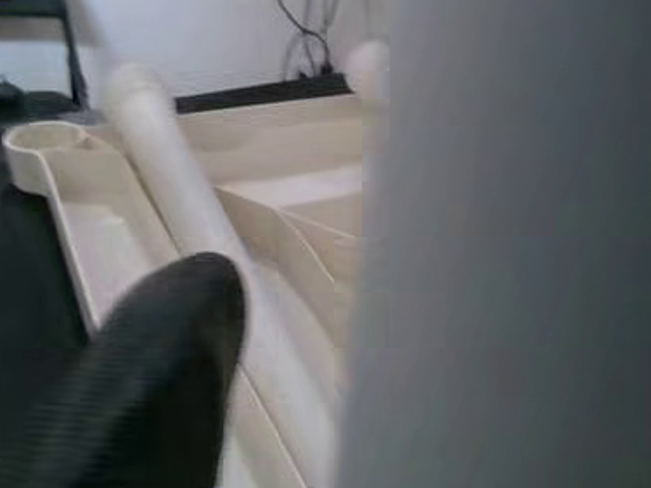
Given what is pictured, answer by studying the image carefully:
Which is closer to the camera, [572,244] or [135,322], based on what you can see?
[572,244]

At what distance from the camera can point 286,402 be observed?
284mm

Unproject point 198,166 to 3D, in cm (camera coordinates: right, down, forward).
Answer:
(-8.0, -4.9, 44.4)

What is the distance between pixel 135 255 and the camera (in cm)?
39.5

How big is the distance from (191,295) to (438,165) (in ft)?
0.142

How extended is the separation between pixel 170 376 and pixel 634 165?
0.049 m

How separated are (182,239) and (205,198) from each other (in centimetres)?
3.2

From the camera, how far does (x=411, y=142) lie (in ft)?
0.175

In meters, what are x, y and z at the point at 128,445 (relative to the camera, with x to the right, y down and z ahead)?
(-0.018, 0.019, 0.067)

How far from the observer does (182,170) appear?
0.439m

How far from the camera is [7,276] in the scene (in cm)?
41.3

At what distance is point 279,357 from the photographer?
0.309 m

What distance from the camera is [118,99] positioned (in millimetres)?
488

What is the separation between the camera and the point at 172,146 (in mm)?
452

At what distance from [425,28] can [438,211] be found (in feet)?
0.044

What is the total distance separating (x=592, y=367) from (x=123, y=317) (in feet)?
0.174

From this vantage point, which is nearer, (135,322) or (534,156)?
(534,156)

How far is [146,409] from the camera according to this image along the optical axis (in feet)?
0.227

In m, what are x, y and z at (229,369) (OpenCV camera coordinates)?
(-0.011, 0.015, 0.085)

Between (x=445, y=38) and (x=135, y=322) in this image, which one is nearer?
(x=445, y=38)
